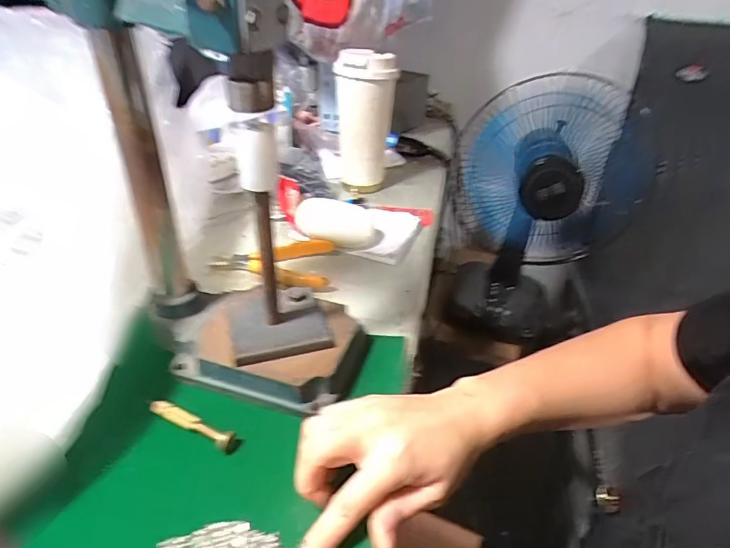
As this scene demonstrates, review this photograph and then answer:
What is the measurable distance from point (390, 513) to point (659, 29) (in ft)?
3.901

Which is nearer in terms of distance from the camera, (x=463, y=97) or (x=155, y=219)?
(x=155, y=219)

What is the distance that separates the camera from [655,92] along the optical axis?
984 millimetres

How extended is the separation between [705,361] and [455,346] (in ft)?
2.177

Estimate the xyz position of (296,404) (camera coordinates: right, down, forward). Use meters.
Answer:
(-0.054, 0.103, 0.360)

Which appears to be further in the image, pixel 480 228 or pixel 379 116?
pixel 480 228

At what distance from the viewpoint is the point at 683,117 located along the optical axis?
0.996 metres

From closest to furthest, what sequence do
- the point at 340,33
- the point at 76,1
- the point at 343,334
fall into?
the point at 76,1
the point at 343,334
the point at 340,33

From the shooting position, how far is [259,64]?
0.856 ft

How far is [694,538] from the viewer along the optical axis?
197 millimetres

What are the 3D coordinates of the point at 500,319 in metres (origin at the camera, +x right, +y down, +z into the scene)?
(0.276, 0.092, 0.931)

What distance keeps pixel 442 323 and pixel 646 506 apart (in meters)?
0.737

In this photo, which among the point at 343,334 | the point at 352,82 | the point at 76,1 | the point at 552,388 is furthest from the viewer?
the point at 352,82

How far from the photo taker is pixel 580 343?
0.411m

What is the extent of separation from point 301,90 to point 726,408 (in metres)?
0.903

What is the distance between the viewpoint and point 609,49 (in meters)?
1.022

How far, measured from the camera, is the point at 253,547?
0.922 ft

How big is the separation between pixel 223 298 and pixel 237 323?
5.8 centimetres

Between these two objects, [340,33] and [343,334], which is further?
[340,33]

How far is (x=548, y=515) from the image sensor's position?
1086 millimetres

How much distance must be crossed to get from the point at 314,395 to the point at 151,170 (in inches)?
8.47

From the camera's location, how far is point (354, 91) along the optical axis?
25.59 inches

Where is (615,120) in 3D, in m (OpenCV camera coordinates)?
(0.526, -0.321, 0.958)
